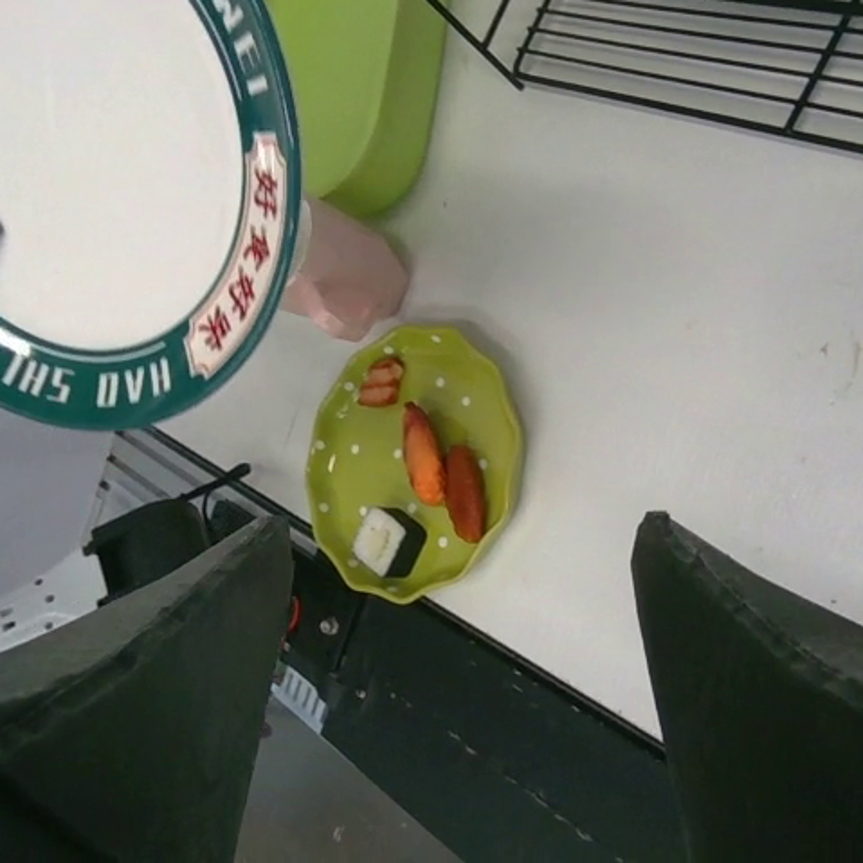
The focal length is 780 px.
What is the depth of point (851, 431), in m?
0.400
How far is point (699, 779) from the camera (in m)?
0.108
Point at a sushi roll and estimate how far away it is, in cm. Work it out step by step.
Pixel: (391, 537)
Opposite edges: (360, 526), (417, 557)
Span in pixels = sqrt((417 - 360)^2 + (557 - 526)^2) = 65 px
Actual span ≈ 4.6 cm
Depth = focal length * actual span / span in pixels = 780 * 4.6 / 65 = 55.2 cm
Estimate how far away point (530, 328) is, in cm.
53.0
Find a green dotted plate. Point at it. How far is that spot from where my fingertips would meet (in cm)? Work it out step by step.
Where the fingertips would meet: pixel (462, 530), depth ≈ 14.9 cm
Green dotted plate: pixel (354, 471), depth ≈ 59.6 cm
Forward = object depth - fingertip depth = 59.6 - 14.9 = 44.7 cm
Right of the fingertips ≈ -8.7 cm
Down from the fingertips ≈ 0.8 cm
Distance = sqrt(forward^2 + right^2 + down^2) = sqrt(44.7^2 + (-8.7)^2 + 0.8^2) = 45.5 cm
